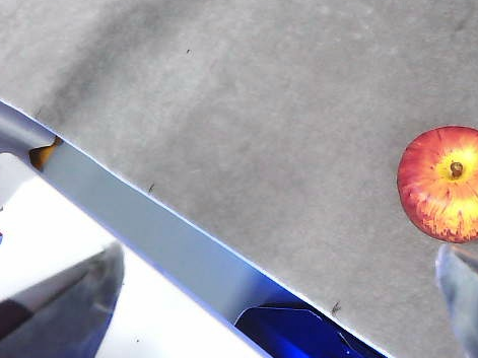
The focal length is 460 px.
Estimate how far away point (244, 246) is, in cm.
38.4
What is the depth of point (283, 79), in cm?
43.5
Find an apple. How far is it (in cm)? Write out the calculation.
Pixel: (456, 183)
Edges: (455, 126), (455, 242)
Size in the image = 242 − 126 = 116 px
Physical size ≈ 7.3 cm
Distance = focal length × physical size / size in the image = 460 × 7.3 / 116 = 28.9 cm
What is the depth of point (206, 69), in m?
0.479
